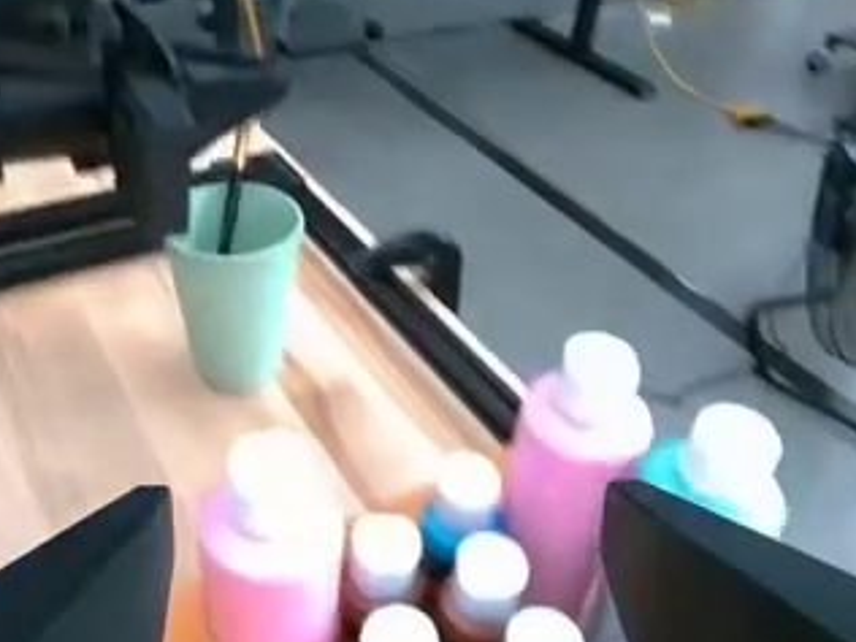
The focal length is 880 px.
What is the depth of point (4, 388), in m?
0.541
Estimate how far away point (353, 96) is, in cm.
294.7
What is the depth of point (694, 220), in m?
2.365
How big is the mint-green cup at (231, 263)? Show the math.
Physical size: about 12.5 cm
Edges: (213, 386), (244, 182)
Apparent size = sqrt((244 - 213)^2 + (386 - 182)^2) = 206 px
